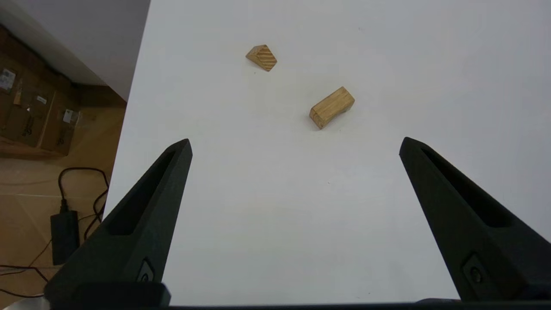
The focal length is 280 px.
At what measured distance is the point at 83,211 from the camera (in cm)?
110.0

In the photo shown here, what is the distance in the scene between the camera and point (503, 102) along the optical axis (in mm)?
447

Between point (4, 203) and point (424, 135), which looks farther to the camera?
point (4, 203)

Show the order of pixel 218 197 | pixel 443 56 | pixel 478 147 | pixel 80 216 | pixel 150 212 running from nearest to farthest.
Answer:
pixel 150 212 → pixel 218 197 → pixel 478 147 → pixel 443 56 → pixel 80 216

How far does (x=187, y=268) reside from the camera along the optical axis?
0.366m

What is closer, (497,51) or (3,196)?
(497,51)

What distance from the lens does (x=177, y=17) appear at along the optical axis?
0.472m

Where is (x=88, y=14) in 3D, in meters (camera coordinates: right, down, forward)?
(-0.488, -0.368, 0.703)

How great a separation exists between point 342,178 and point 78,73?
3.748ft

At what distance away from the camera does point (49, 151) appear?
41.77 inches

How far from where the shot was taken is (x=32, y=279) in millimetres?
1043

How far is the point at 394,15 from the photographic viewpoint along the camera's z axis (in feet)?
1.595

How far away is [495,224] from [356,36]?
0.458m

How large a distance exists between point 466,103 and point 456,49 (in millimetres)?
101

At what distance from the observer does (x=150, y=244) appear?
78 mm

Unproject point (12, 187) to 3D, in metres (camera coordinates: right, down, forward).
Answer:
(-1.085, 0.116, 1.119)

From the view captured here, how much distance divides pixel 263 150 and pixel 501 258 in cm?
35.5

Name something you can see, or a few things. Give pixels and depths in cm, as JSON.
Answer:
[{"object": "white table", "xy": [280, 224], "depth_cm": 38.5}, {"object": "triangular block", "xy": [261, 57], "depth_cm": 43.7}, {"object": "black power brick", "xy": [64, 234], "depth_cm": 105.7}, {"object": "arch block", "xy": [332, 107], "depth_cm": 40.2}]
